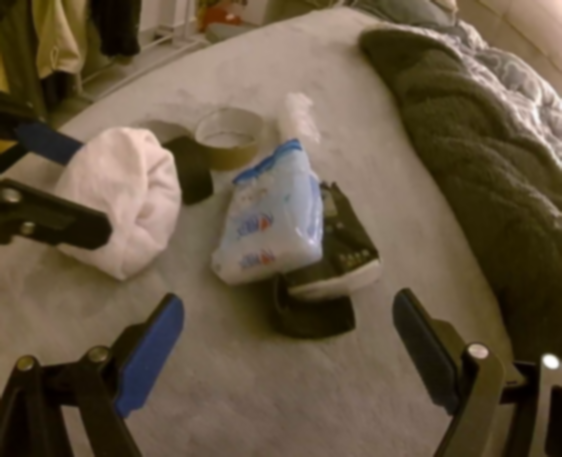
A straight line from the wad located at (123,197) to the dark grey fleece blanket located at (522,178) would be 0.313 metres long.
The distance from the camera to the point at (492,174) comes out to 0.196 metres.
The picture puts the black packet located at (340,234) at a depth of 0.153 metres.
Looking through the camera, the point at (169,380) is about 0.111 metres away.
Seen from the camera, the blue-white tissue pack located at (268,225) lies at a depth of 0.130 metres.
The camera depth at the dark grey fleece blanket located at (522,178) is 0.200 metres.
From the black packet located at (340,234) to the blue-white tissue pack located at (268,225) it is 0.044 metres.
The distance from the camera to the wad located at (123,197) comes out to 0.116 metres.
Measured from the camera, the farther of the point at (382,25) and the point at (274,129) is the point at (382,25).
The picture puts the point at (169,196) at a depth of 0.136 metres.
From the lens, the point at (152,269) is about 0.140 metres away.
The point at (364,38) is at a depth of 0.413 metres.
